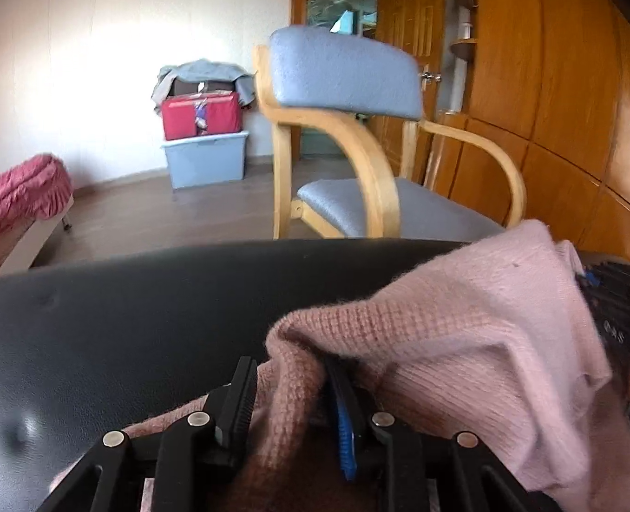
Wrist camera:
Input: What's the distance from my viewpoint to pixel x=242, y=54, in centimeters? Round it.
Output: approximately 175 centimeters
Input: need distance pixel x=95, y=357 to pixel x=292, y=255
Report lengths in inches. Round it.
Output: approximately 8 inches
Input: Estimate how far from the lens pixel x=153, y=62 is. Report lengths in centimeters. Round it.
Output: approximately 150 centimeters
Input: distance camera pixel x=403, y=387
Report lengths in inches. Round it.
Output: approximately 4 inches
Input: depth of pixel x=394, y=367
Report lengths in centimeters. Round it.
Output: approximately 11 centimeters
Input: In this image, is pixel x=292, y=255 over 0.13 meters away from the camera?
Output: yep
